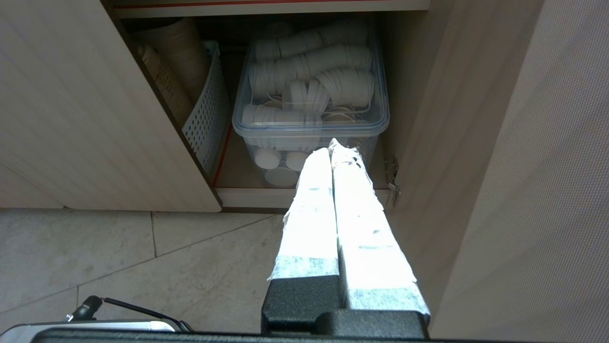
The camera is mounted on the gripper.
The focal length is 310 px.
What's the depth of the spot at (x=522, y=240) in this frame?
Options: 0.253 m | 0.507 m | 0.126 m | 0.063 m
0.253 m
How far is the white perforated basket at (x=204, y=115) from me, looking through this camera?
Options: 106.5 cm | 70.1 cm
70.1 cm
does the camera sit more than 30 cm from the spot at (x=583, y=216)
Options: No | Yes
No
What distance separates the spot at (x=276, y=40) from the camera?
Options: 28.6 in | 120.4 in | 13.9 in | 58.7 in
28.6 in
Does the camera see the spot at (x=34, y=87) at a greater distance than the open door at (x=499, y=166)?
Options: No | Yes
Yes
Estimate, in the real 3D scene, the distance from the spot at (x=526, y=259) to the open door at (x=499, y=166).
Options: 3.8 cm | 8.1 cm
8.1 cm
